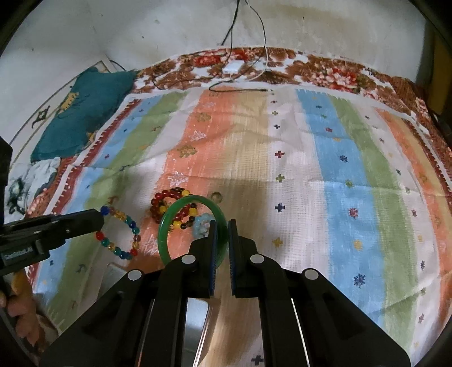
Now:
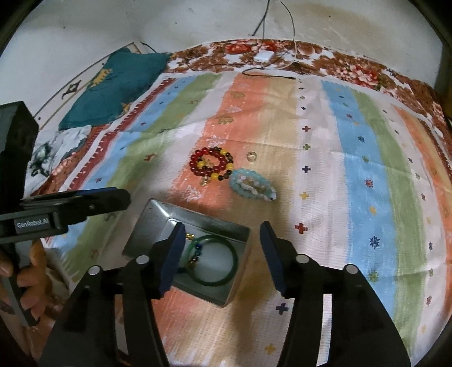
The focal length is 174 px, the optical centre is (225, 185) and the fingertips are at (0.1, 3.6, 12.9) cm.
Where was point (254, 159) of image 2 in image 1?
[219, 201]
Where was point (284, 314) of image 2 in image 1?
[260, 365]
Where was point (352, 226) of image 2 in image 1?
[333, 270]
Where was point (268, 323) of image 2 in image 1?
out of view
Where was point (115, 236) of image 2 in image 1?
[88, 292]
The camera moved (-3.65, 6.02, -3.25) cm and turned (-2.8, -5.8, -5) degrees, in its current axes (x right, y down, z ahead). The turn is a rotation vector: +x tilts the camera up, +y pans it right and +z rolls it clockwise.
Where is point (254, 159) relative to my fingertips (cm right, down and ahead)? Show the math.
Same point in image 1: (219, 201)
Lens distortion: small
Corrected for the turn = (219, 201) rotated by (2.8, 5.8, 5) degrees = (236, 193)
Shift in y = 193 - 159 = 34 px
Pixels from centre = 193 - 185 = 8 px
Depth = (focal length · move down - pixels from centre · move ahead) / shift = (174 · 6.02 - 8 · (-3.25)) / 34 = (1047.48 - (-26)) / 34 = 1073.48 / 34 = 31.6 cm
Right of the camera = (x - centre x) · depth / focal length = (254 - 225) · 31.6 / 174 = 5.3 cm
Down from the camera = (y - centre y) · depth / focal length = (159 - 185) · 31.6 / 174 = -4.7 cm
Offset = (right, down, depth) - fingertips = (5.3, -4.7, 31.6) - (0.1, 3.6, 12.9) = (5.2, -8.3, 18.7) cm
Would closing now pinch that exact spot? no
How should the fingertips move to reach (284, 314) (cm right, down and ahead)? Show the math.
Same point in image 1: (260, 365)
Lens distortion: too large to triangulate
Estimated depth ≈ 16.1 cm
Right of the camera ≈ 7.3 cm
Down from the camera ≈ 16.0 cm
Offset = (right, down, depth) - fingertips = (7.3, 16.0, 16.1) - (0.1, 3.6, 12.9) = (7.2, 12.4, 3.2) cm
Would closing now pinch that exact spot? no
